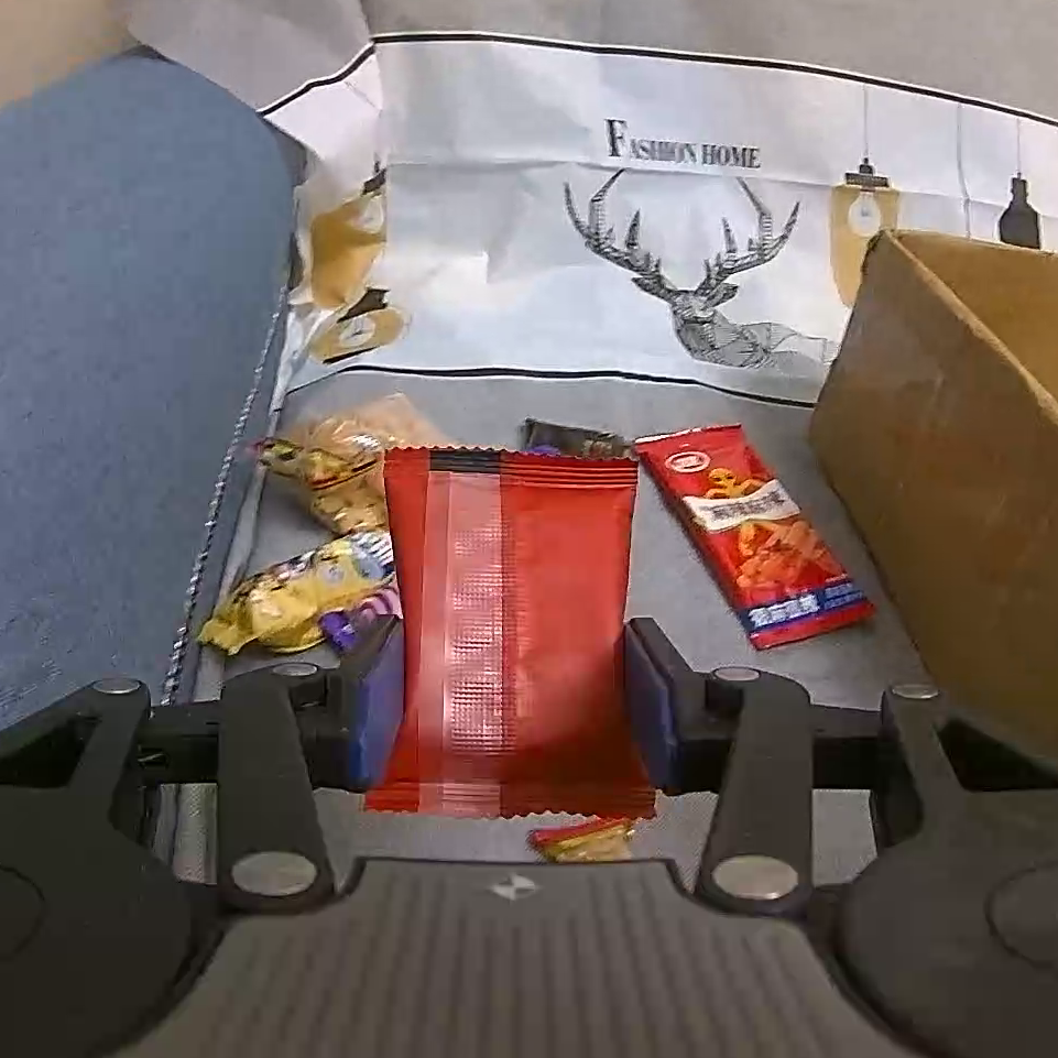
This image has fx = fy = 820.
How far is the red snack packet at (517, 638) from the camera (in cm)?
15.8
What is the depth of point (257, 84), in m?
0.44
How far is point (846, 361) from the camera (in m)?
0.41
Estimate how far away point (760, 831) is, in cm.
6.6
